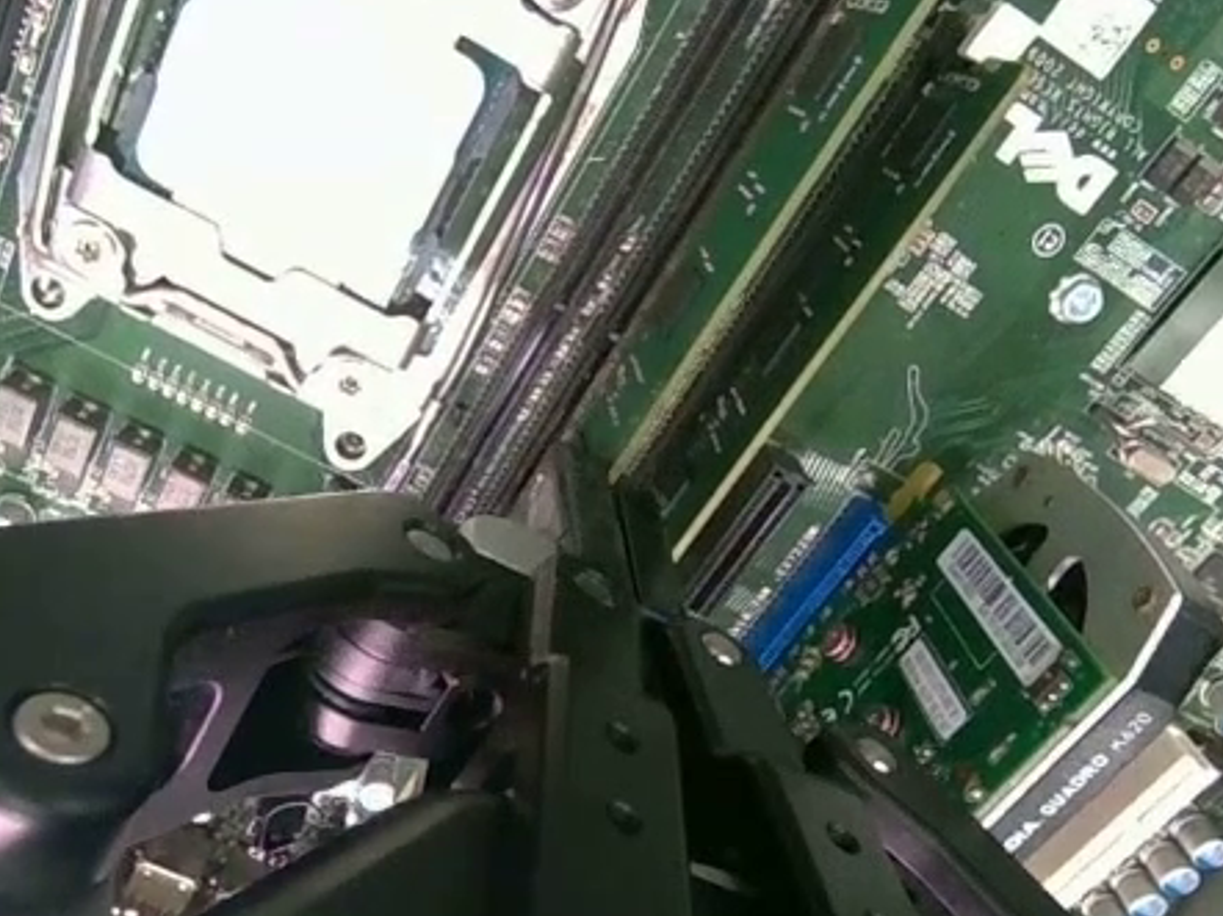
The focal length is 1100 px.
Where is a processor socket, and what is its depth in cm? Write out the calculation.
Location: (325, 139)
Opposite edges: (124, 10), (536, 220)
Apparent size = √((536 - 124)² + (220 - 10)²) = 462 px
True size ≈ 6.7 cm
Depth = focal length × true size / apparent size = 1100 × 6.7 / 462 = 16.0 cm
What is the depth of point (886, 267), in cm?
14.9
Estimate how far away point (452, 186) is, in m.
0.17
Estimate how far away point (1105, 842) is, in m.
0.22
